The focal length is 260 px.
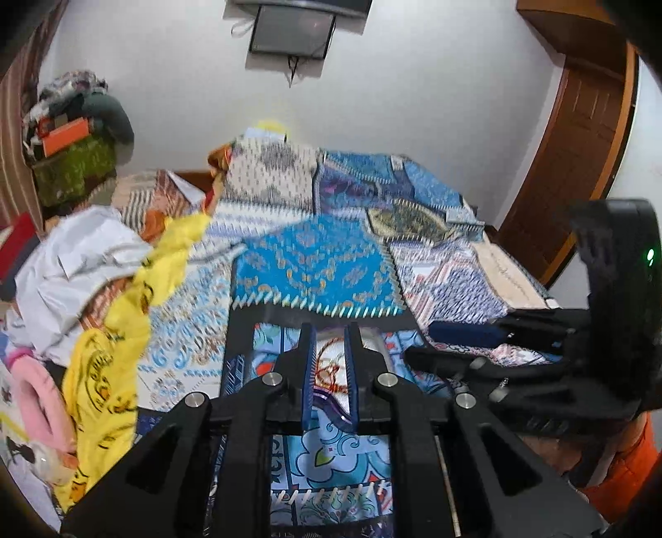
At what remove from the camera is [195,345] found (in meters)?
0.241

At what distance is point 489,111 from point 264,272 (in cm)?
198.8

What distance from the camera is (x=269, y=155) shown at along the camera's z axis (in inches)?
22.88

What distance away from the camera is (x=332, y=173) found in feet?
2.208

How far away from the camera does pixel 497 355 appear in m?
0.239

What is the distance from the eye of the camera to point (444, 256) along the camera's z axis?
0.393 metres

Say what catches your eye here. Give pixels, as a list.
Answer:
- orange sleeve [620,476]
- wooden door [580,137]
- red bracelet [327,374]
- white garment [78,264]
- yellow cloth [111,352]

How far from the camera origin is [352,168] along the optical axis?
770 mm

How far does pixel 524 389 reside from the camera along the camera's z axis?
8.0 centimetres

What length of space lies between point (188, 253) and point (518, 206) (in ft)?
8.000

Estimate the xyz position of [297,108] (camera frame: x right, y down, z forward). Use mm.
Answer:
(-194, -893, 1229)

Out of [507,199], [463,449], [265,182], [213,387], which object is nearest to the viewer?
[463,449]

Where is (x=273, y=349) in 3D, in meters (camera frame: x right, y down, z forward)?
(-0.057, 0.080, 0.232)

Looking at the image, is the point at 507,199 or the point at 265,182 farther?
the point at 507,199

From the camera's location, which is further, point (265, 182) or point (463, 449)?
point (265, 182)

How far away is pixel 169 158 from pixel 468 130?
2.021 meters

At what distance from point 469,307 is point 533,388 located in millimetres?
219

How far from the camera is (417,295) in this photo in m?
0.340
